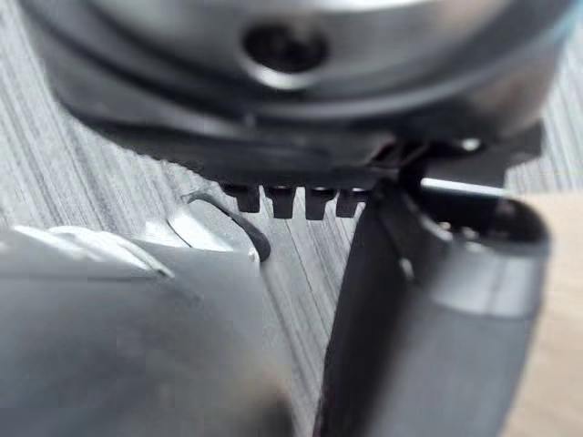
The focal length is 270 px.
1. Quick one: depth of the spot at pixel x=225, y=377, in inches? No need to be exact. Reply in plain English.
Along the camera's viewing axis, the spot at pixel x=225, y=377 is 4 inches out.
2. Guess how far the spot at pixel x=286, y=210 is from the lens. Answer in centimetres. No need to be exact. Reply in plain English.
Looking through the camera, the spot at pixel x=286, y=210 is about 14 centimetres away.
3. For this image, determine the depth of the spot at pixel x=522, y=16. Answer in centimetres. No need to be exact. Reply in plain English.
From the viewpoint of this photo, the spot at pixel x=522, y=16 is 4 centimetres away.
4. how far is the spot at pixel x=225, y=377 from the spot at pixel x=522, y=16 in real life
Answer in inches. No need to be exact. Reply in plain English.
From the spot at pixel x=522, y=16 to the spot at pixel x=225, y=377 it is 5 inches.
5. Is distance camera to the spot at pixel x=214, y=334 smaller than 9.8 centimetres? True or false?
False
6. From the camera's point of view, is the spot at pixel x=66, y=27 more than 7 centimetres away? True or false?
False
